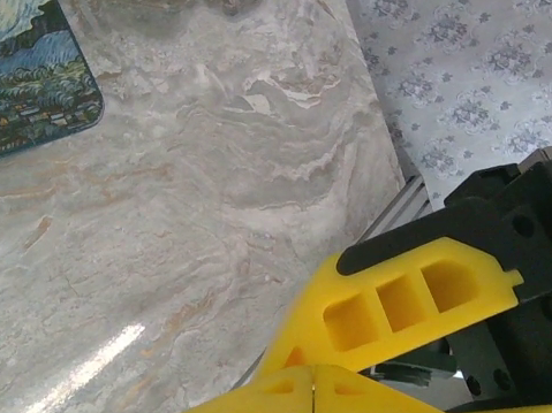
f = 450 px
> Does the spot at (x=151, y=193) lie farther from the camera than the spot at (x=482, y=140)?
No.
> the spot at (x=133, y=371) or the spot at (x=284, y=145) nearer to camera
The spot at (x=133, y=371).
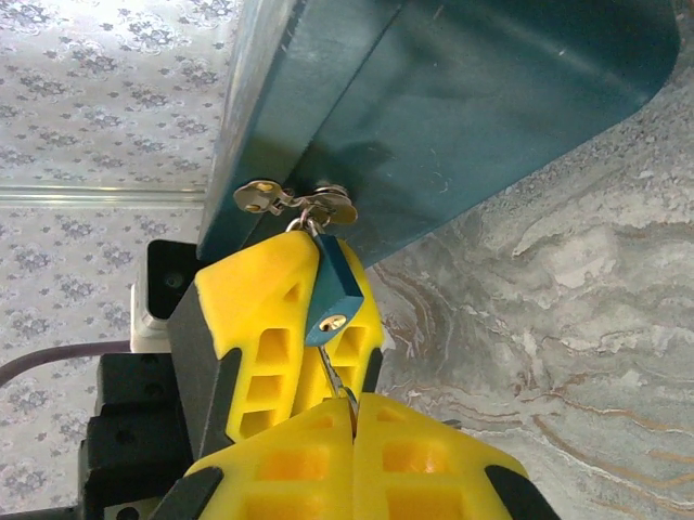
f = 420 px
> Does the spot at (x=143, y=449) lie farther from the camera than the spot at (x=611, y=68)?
Yes.
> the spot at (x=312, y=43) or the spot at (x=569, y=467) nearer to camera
The spot at (x=312, y=43).
